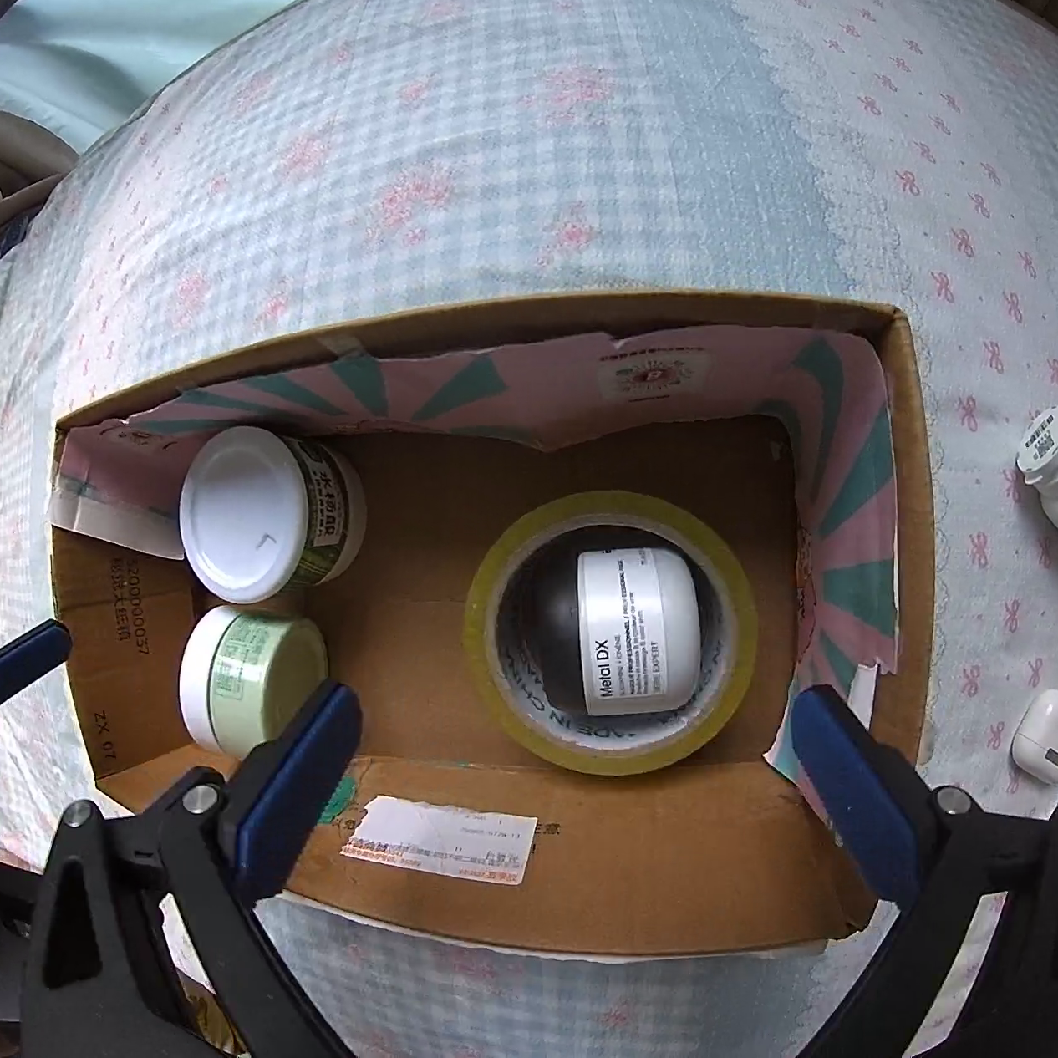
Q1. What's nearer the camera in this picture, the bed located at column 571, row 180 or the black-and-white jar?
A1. the black-and-white jar

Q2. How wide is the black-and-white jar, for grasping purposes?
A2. 55 millimeters

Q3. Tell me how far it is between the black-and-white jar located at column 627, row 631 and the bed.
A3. 194 millimeters

